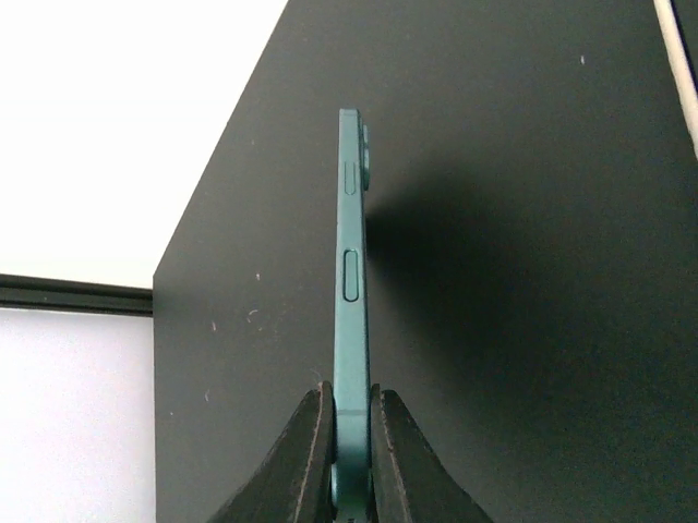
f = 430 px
Of the two, the surface at (608, 286) and the surface at (27, 374), the farther is the surface at (27, 374).
By my estimate, the surface at (650, 330) is 0.107 m from the camera.
The surface at (554, 390) lies at a distance from the surface at (531, 409) of about 0.010 m.
The surface at (43, 386) has a depth from the camera of 0.474 m.
Measured from the camera, the farther of the surface at (531, 409) and the surface at (241, 458) is the surface at (241, 458).
The estimated distance from the surface at (43, 386) to the surface at (241, 458) is 0.331 m.
